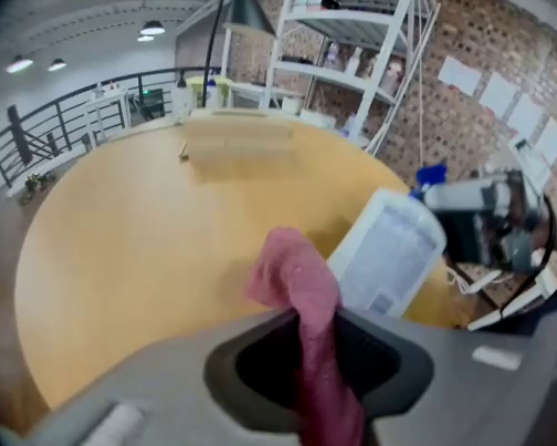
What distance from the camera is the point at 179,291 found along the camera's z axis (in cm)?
16.5

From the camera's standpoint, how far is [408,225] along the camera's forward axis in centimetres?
11.6

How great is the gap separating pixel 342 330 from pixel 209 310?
0.437ft

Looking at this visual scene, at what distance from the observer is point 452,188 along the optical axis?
9.7cm

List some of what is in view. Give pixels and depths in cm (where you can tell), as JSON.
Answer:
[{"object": "brick wall", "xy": [501, 68]}, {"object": "white shelving rack", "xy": [351, 45]}, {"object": "crumpled pink cloth", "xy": [300, 282], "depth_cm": 10.1}]

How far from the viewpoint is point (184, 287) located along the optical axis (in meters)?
0.17

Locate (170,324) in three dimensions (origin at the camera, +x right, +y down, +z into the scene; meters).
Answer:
(-0.110, 0.098, 0.141)

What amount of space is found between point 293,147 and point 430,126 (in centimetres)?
131.9

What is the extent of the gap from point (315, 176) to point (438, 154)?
1.37 meters

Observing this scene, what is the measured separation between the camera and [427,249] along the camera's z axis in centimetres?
10.6

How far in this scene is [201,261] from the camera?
19.2 centimetres

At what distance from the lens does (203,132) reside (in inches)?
12.27

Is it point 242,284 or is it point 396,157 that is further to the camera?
point 396,157

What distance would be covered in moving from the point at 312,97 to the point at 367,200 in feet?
6.10

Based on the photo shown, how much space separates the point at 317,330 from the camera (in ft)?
0.28

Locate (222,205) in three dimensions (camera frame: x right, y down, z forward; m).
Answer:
(-0.087, -0.027, 0.259)

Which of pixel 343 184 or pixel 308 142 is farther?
pixel 308 142

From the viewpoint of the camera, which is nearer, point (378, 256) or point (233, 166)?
point (378, 256)
